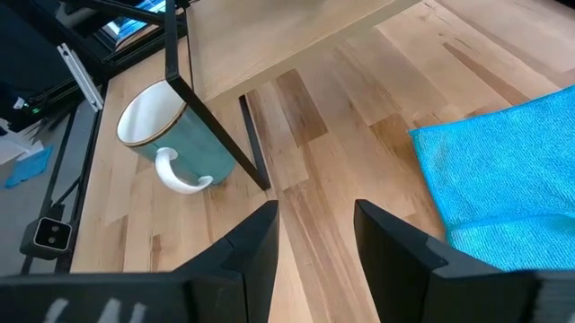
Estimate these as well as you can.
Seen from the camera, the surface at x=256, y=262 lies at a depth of 65 mm.
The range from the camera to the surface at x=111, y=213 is 432 mm.
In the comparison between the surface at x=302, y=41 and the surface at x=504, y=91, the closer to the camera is the surface at x=302, y=41.
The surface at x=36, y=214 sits 2046 mm from the camera.
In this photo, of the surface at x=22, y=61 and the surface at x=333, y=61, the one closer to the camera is the surface at x=333, y=61.
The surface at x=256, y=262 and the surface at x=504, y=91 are 348 mm apart.
